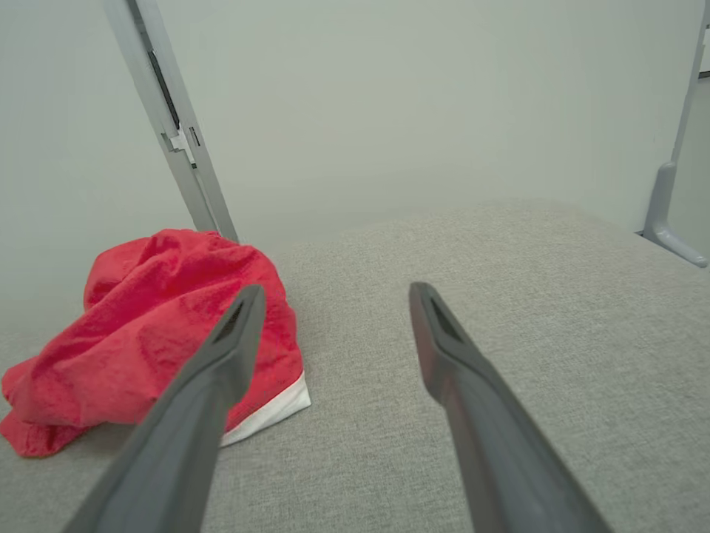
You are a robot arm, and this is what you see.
<question>Measured from the camera, is the surface at (x=160, y=117) farther than the surface at (x=559, y=294)? Answer yes or no.</question>
<answer>yes</answer>
<question>Can you tell me which is farther away, the surface at (x=302, y=428) or the surface at (x=255, y=315)?</question>
<answer>the surface at (x=302, y=428)</answer>
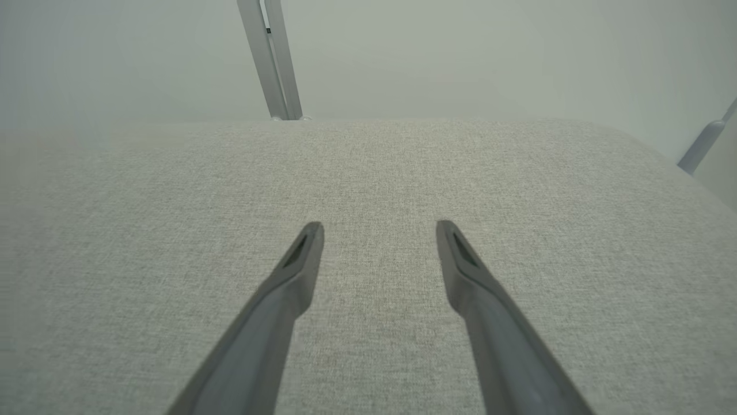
<question>Measured from the camera, is the surface at (x=387, y=379) farther than the surface at (x=544, y=306)? Answer yes or no.</question>
<answer>no</answer>
<question>Can you tell me which is farther away, the surface at (x=688, y=263) or the surface at (x=588, y=327)?</question>
<answer>the surface at (x=688, y=263)</answer>
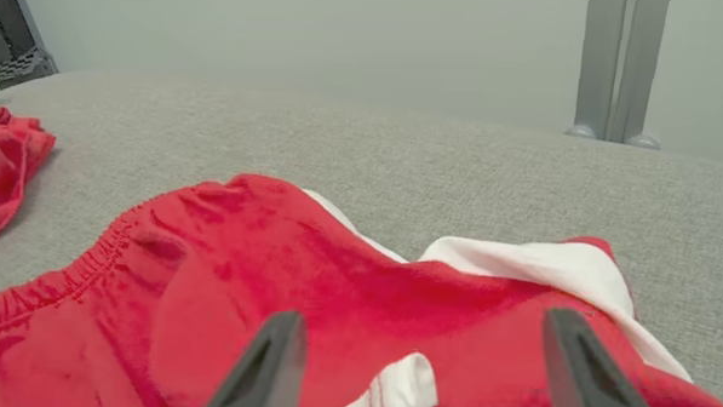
<question>Measured from the camera, is the surface at (x=27, y=258) farther than the surface at (x=264, y=69)? Answer yes or no.</question>
<answer>no</answer>
<question>Can you tell me which is farther away, the surface at (x=254, y=253) or the surface at (x=360, y=58)?</question>
<answer>the surface at (x=360, y=58)</answer>
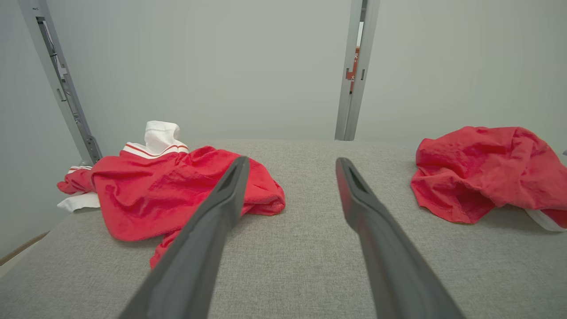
<question>Measured from the camera, is the surface at (x=166, y=182) farther than the surface at (x=440, y=305)? Answer yes or no.</question>
<answer>yes</answer>
<question>Can you tell me which is farther away, the surface at (x=122, y=168) or the surface at (x=429, y=156)?</question>
<answer>the surface at (x=429, y=156)</answer>
